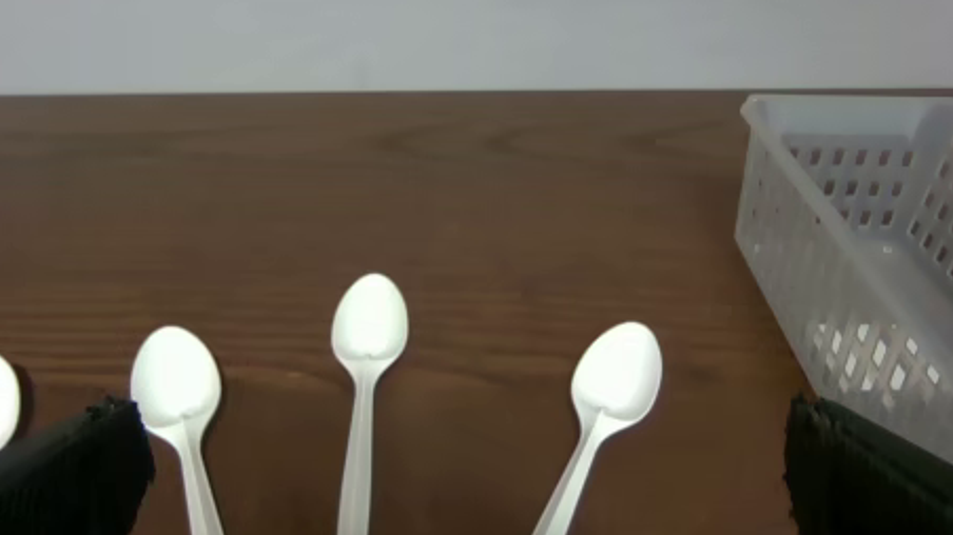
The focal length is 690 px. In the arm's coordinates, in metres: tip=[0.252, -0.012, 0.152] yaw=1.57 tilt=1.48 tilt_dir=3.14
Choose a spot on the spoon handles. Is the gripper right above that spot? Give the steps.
Spoon handles: at (357, 479)
Spot straight below the gripper: below the image
Gap right in the image ≈ -0.038 m
Gap up in the image ≈ 0.113 m
Image right, in the arm's axes = (cos(yaw), sin(yaw)) = (cos(1.57), sin(1.57)) = (0.001, 1.000)
Image up, in the arm's axes = (-sin(yaw), cos(yaw)) = (-1.000, 0.001)
Move = gap right * image right + gap up * image up = -0.038 * (0.001, 1.000) + 0.113 * (-1.000, 0.001) = (-0.113, -0.038) m
Goal = tip + move = (0.252, -0.012) + (-0.113, -0.038) = (0.139, -0.050) m
Distance to move = sqrt((-0.113)^2 + (-0.038)^2) = 0.119 m
Lined up (within 0.02 m)? 0.119 >= 0.02, so no
